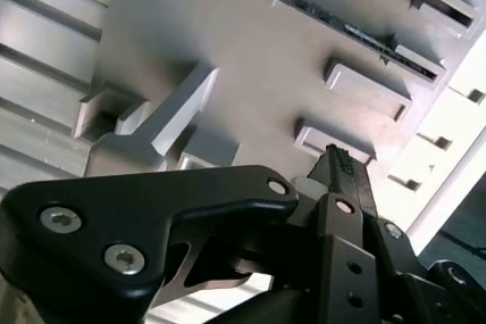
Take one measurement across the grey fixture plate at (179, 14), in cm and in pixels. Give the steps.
True size ≈ 23.8 cm
Edge pixels: (99, 46), (461, 61)
Apparent size = √((461 − 99)² + (61 − 46)²) = 362 px
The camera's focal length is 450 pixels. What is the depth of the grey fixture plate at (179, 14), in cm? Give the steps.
Distance = focal length × true size ÷ apparent size = 450 × 23.8 ÷ 362 = 29.6 cm
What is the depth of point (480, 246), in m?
1.42
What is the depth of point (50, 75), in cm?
31.4
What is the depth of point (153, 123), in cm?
21.2
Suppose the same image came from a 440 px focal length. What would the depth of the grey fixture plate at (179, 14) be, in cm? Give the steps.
Distance = focal length × true size ÷ apparent size = 440 × 23.8 ÷ 362 = 28.9 cm
